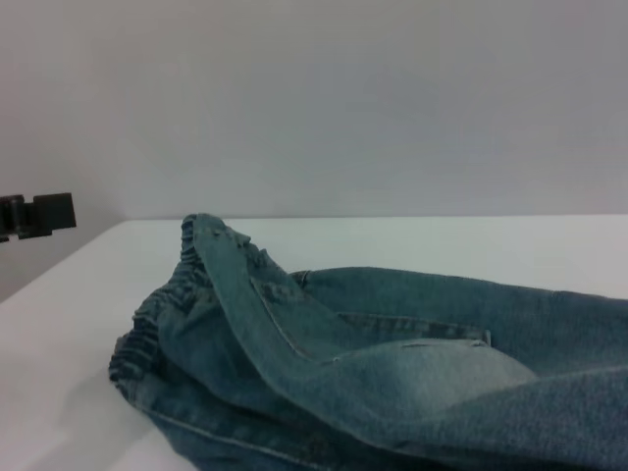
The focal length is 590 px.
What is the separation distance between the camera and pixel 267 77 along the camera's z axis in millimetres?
483

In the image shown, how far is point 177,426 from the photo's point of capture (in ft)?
1.136

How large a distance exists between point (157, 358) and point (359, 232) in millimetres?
195

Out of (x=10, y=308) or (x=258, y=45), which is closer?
(x=258, y=45)

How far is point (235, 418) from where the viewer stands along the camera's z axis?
0.328 m

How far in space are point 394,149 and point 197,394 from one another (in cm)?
23.2

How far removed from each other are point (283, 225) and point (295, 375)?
330 mm

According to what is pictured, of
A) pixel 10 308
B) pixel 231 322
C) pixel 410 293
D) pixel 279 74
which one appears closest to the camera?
pixel 231 322

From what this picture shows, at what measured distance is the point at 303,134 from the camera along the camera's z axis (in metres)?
0.502

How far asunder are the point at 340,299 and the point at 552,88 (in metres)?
0.189

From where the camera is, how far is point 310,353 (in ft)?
0.947

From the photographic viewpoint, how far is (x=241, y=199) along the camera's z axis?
1.993ft

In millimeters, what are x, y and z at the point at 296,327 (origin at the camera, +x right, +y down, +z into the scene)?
(-13, 50, 328)

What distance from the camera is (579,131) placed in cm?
37.1

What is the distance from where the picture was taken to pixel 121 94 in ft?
1.977

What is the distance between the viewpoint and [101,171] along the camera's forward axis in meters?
0.722

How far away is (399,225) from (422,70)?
0.428 ft

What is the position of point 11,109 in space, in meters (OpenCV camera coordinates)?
(-0.384, -0.158, 0.745)

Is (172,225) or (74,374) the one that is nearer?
(74,374)

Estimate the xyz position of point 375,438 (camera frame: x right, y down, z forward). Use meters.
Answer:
(0.021, 0.075, 0.224)

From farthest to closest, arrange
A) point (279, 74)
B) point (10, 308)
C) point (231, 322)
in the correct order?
point (10, 308)
point (279, 74)
point (231, 322)

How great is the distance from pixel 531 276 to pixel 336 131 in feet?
0.649

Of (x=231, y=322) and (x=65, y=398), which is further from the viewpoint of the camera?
(x=65, y=398)
